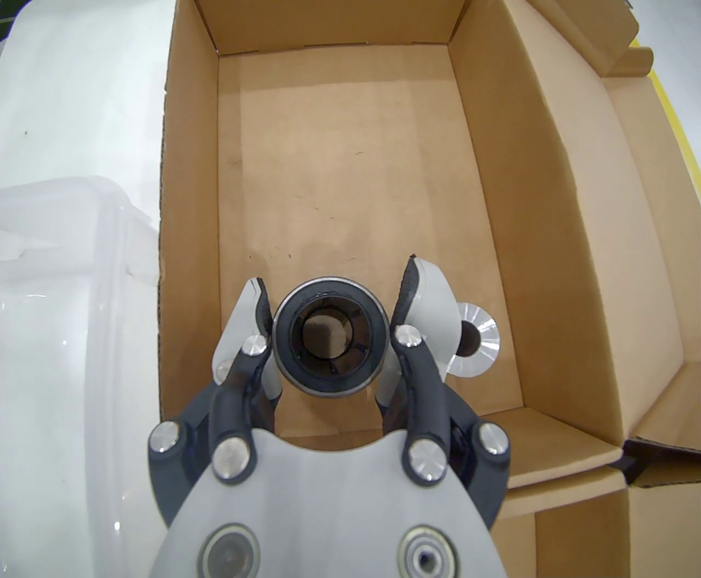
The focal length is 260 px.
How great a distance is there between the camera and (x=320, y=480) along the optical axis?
0.054m

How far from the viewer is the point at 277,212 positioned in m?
0.192

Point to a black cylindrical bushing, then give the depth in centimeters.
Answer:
(330, 337), 17.8 centimeters

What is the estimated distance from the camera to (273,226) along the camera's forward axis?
19.1 centimetres

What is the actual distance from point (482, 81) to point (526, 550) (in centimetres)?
33.7

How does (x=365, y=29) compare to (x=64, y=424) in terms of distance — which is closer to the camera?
(x=64, y=424)

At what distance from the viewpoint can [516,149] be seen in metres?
0.165

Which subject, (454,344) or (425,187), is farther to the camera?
(425,187)

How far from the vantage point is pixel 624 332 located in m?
0.123

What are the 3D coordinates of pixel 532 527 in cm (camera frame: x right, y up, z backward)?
(13.1, -17.1, -16.1)

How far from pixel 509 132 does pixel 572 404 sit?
0.172 meters

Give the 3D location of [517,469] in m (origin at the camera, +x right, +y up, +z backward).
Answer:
(0.078, -0.085, -0.109)

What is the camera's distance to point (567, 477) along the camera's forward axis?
11.1 cm

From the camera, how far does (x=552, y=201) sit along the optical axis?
0.471ft

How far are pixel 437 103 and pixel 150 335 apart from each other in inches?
11.13

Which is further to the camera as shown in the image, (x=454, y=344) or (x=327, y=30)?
(x=327, y=30)

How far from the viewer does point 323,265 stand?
187mm

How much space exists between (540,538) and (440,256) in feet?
0.675
